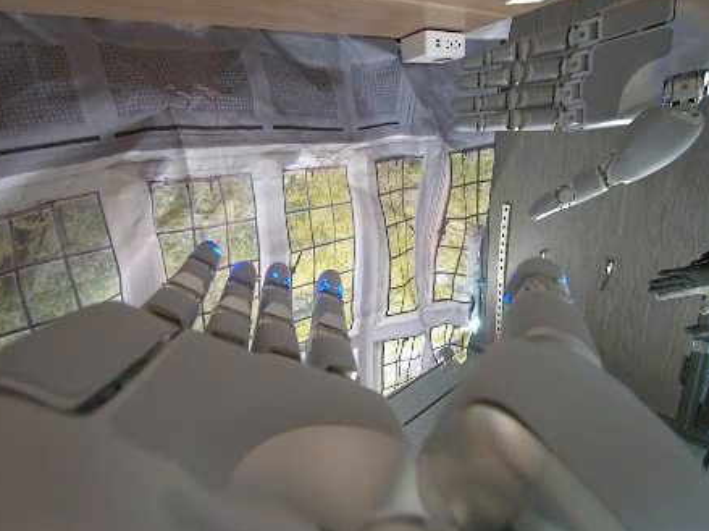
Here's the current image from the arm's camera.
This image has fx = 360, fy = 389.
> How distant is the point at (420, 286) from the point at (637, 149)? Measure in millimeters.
About 690mm
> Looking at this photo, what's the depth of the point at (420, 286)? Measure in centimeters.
About 101.5cm
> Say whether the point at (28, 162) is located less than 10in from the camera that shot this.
No
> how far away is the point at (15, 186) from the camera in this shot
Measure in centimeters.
About 41.4cm
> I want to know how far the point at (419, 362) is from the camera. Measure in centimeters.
About 105.9cm
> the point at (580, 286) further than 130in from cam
No
